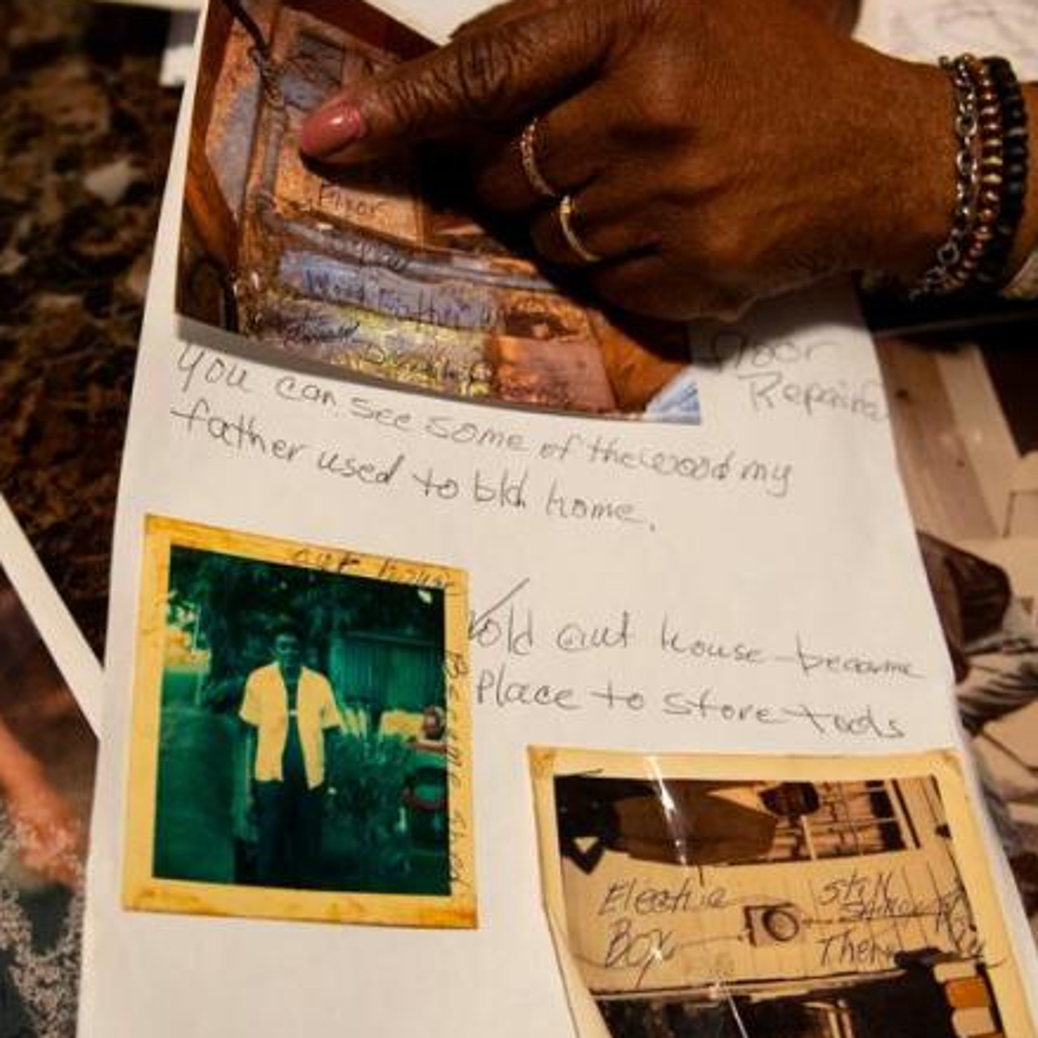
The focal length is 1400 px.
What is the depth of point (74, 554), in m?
0.32
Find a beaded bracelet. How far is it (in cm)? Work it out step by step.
Position in the image: (1013, 173)
Edges: (1001, 287), (1010, 65)
Span in the image = √((1010 − 1001)² + (287 − 65)²) = 222 px
Real span ≈ 5.3 cm
Distance from the camera = focal length × real span ÷ span in the image = 1400 × 5.3 ÷ 222 = 33.4 cm
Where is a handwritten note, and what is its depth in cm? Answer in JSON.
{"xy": [559, 656], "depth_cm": 30.3}
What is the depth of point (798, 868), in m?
0.29
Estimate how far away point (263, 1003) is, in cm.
26.4
